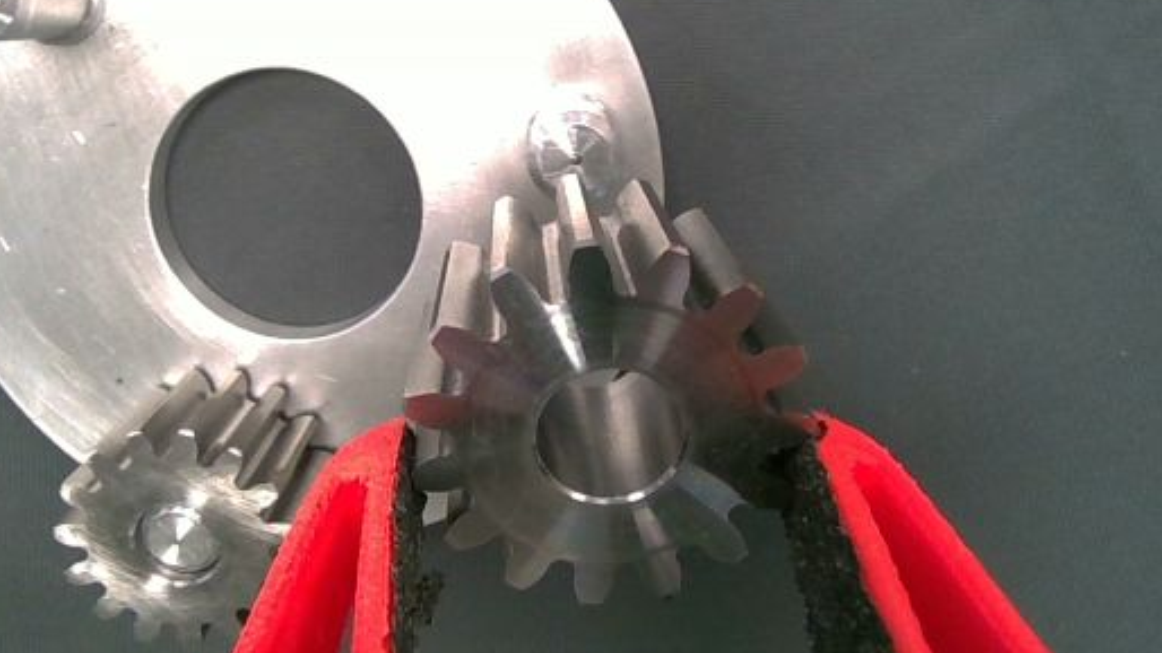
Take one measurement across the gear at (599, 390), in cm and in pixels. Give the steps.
Physical size ≈ 3.7 cm
Endpoints: (433, 341), (784, 446)
Size in the image = √((784 - 433)² + (446 - 341)²) = 366 px
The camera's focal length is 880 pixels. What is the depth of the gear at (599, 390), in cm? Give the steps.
Distance from the camera = focal length × physical size / size in the image = 880 × 3.7 / 366 = 8.9 cm
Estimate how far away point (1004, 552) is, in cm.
17.9
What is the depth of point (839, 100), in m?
0.164
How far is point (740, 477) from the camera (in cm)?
8.8
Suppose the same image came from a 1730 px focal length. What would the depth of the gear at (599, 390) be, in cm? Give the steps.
Distance from the camera = focal length × physical size / size in the image = 1730 × 3.7 / 366 = 17.5 cm
